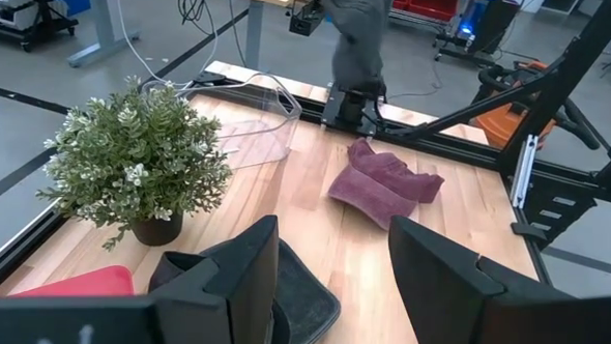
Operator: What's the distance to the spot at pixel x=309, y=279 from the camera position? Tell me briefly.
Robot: The estimated depth of the spot at pixel x=309, y=279 from the camera is 18.4 inches.
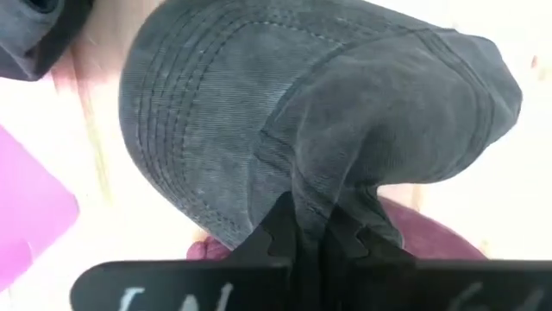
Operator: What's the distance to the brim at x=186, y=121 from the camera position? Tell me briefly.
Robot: The estimated depth of the brim at x=186, y=121 from the camera is 5.5 inches.
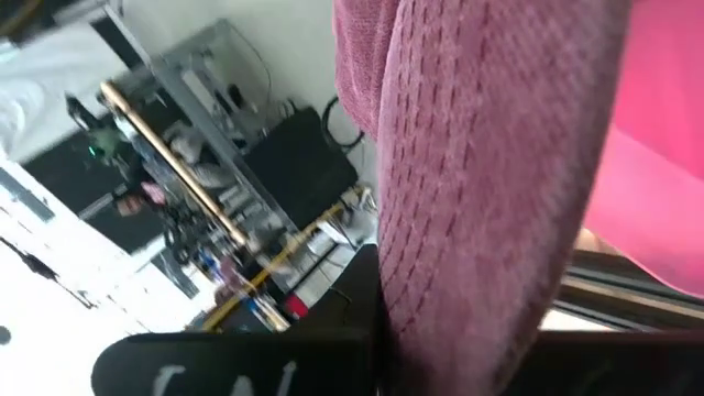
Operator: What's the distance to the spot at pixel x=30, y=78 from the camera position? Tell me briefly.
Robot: The estimated depth of the spot at pixel x=30, y=78 from the camera is 129.1 inches.
